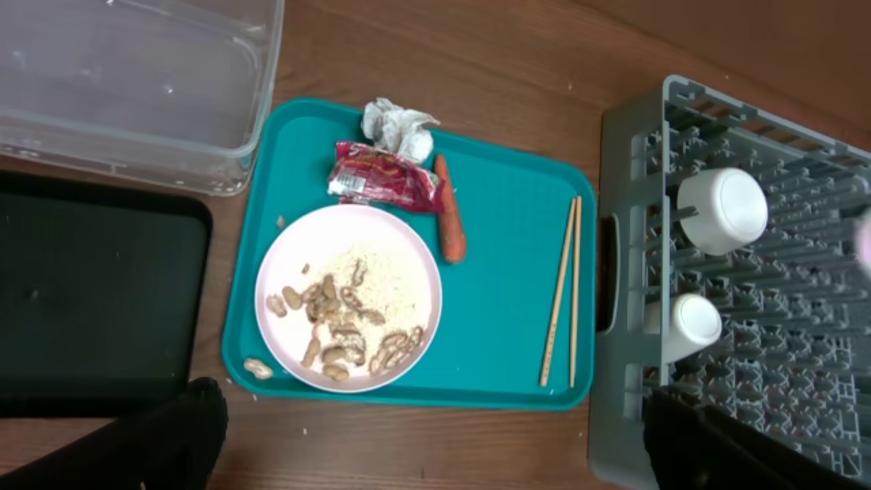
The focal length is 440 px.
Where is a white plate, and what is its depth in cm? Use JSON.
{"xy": [343, 225], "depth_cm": 45.6}
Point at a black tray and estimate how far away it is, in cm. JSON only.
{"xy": [104, 245], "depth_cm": 39.3}
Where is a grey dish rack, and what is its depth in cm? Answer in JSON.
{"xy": [781, 373], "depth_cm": 64.3}
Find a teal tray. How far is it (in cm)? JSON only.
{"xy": [479, 366], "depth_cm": 49.8}
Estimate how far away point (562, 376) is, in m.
0.534
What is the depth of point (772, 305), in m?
0.658
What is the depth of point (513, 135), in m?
0.574
